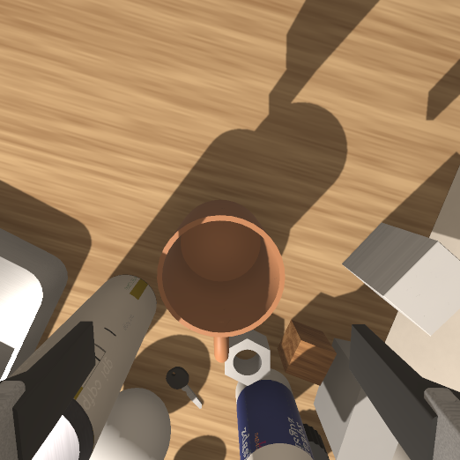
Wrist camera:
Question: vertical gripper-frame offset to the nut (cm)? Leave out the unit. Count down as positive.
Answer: +9.7

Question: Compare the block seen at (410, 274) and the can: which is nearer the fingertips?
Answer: can

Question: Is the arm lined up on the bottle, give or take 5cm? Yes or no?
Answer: No

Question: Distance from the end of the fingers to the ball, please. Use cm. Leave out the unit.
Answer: 15.7

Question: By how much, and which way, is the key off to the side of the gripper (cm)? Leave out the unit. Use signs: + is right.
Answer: -3.6

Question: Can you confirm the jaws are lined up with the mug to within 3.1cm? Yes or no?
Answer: Yes

